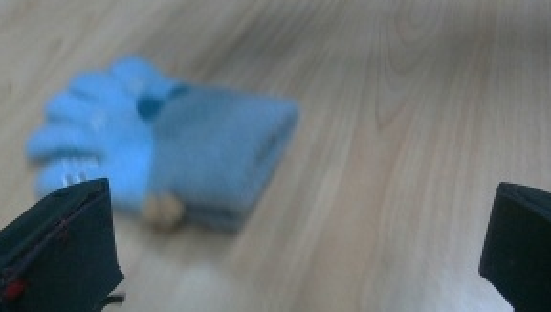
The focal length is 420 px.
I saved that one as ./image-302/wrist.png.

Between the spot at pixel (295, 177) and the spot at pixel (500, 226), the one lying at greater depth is the spot at pixel (295, 177).
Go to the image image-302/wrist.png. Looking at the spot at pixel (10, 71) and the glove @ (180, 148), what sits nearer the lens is the glove @ (180, 148).
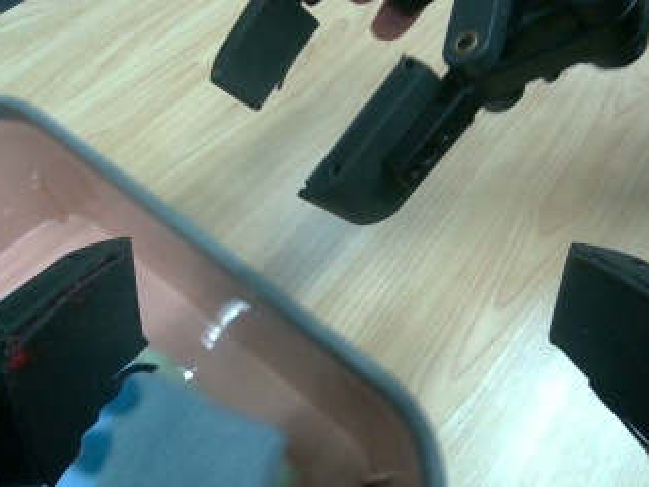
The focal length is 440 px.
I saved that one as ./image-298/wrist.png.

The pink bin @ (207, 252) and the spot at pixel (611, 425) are 20.5 centimetres apart.
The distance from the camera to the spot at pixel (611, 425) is 21.5 centimetres.
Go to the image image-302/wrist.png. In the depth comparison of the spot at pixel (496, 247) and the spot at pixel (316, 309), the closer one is the spot at pixel (496, 247).
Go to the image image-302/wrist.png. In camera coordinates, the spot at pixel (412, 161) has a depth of 19.6 centimetres.
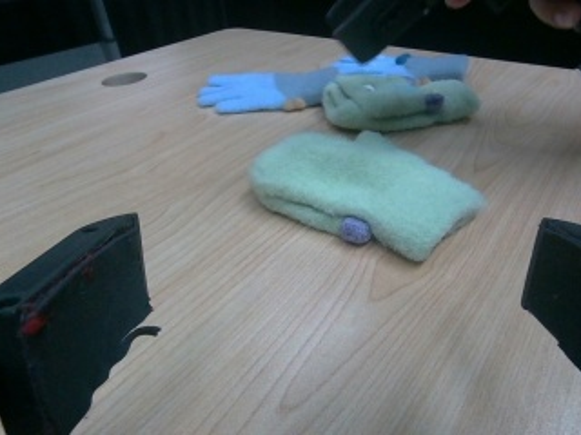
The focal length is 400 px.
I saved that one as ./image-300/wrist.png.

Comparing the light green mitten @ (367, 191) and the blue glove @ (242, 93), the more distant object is the blue glove.
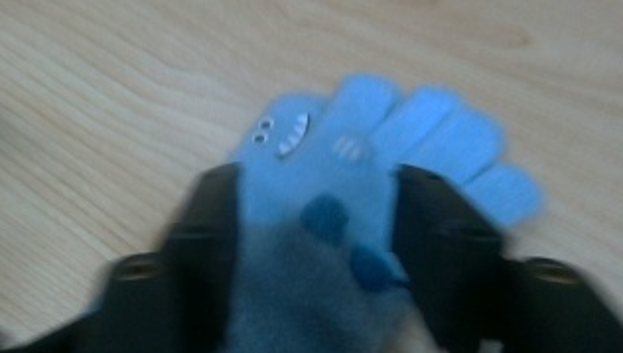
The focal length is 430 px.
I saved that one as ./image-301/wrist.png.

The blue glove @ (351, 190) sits 11.1 centimetres from the camera.
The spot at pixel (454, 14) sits 19.7 centimetres from the camera.
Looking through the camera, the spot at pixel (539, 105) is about 17.6 centimetres away.
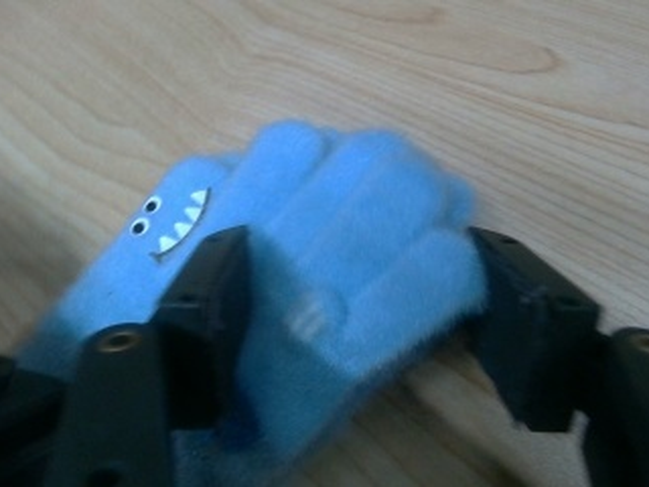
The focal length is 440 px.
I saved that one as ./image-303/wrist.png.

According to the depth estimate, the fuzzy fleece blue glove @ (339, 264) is 8.4 centimetres from the camera.
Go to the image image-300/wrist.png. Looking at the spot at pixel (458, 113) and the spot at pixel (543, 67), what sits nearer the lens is the spot at pixel (458, 113).
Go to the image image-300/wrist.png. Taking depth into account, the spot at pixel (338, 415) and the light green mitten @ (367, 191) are 10.8 centimetres apart.
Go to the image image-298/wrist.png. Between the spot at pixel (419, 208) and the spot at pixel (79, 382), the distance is 23.6 centimetres.
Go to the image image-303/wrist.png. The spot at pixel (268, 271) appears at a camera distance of 8.7 centimetres.
